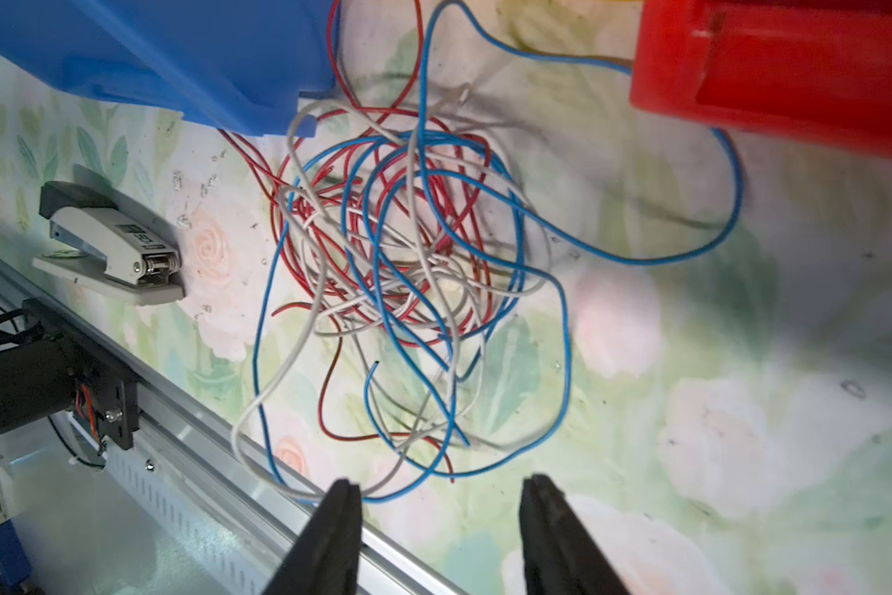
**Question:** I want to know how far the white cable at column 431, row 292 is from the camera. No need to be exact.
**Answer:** Relative to the camera, the white cable at column 431, row 292 sits at a depth of 19 centimetres.

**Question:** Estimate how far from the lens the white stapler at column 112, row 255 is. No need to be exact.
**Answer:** Relative to the camera, the white stapler at column 112, row 255 sits at a depth of 28 centimetres.

